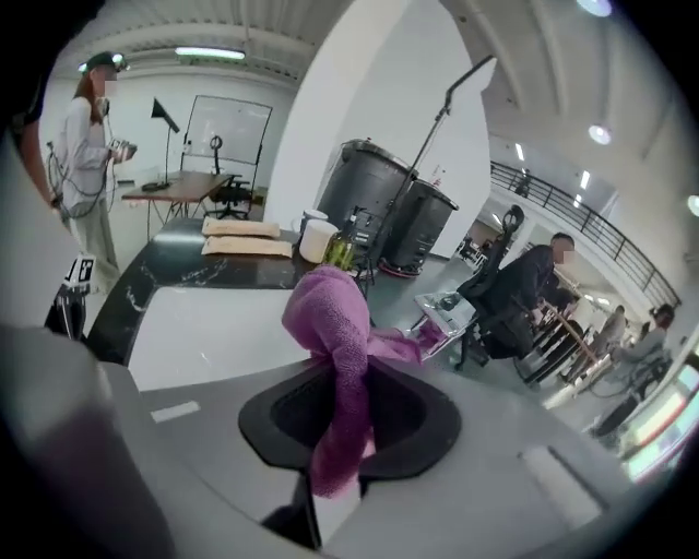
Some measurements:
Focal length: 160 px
can see the cloth: Yes
pixel (416, 207) depth (from camera): 1.53 metres
